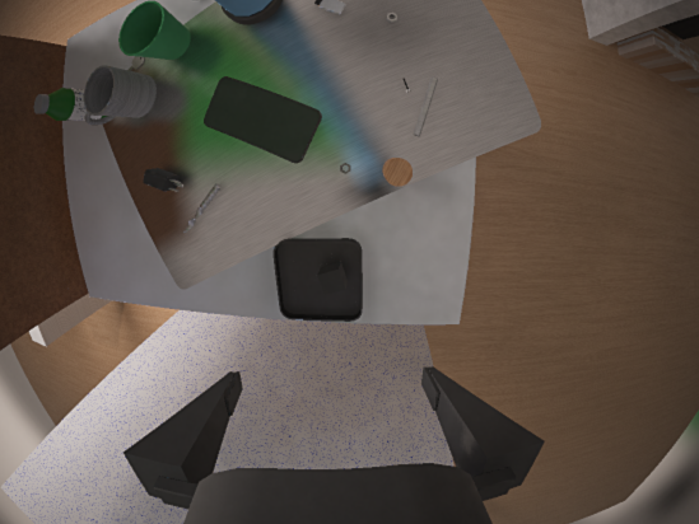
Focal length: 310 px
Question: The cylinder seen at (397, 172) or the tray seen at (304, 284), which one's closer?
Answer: the cylinder

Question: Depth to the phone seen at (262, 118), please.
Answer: about 0.362 m

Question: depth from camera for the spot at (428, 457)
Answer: about 0.429 m

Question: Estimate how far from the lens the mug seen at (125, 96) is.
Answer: about 0.299 m

